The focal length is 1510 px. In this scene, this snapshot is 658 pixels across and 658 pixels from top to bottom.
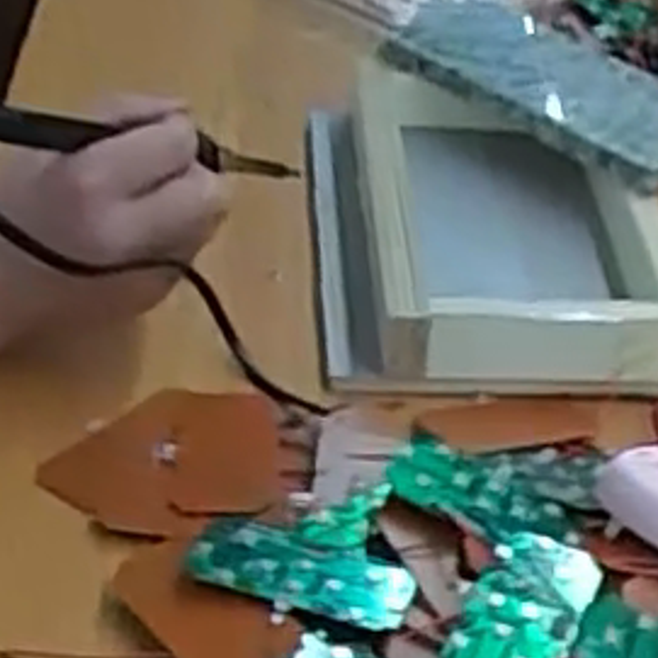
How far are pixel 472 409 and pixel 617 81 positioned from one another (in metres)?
0.236

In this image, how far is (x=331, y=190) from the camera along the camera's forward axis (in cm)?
73.1

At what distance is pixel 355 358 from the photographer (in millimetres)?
636

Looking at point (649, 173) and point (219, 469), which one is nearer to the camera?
point (219, 469)

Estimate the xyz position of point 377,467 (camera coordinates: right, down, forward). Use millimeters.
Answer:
(18, 50, 546)

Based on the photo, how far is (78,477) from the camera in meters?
0.562

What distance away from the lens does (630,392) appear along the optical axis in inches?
25.02

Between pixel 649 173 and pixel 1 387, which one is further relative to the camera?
pixel 649 173

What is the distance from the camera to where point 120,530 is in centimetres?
54.3

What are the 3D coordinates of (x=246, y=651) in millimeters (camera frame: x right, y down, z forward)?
(-26, 103, 478)

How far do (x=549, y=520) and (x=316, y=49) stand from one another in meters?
0.497

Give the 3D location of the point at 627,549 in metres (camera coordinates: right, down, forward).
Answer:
(0.107, 0.079, 0.529)

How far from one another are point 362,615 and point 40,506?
0.442ft

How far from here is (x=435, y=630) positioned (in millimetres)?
497

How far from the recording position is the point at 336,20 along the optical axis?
3.115 feet

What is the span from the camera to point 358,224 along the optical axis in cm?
70.1

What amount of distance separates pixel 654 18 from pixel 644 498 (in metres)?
0.441

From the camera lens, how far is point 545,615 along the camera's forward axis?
0.488 metres

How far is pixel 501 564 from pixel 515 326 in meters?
0.143

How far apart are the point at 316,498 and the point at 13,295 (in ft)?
0.497
